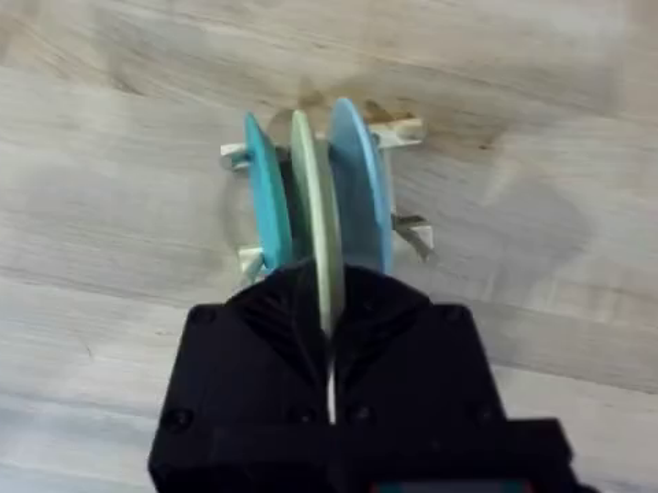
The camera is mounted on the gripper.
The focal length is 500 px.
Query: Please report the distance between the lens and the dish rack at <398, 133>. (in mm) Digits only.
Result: 305
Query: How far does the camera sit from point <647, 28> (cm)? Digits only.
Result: 31.3
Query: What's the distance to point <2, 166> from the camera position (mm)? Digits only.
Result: 321
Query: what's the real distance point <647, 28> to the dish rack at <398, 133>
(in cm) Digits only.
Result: 17.1
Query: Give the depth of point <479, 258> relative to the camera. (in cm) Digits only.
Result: 34.4
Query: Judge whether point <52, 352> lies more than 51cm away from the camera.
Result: No.
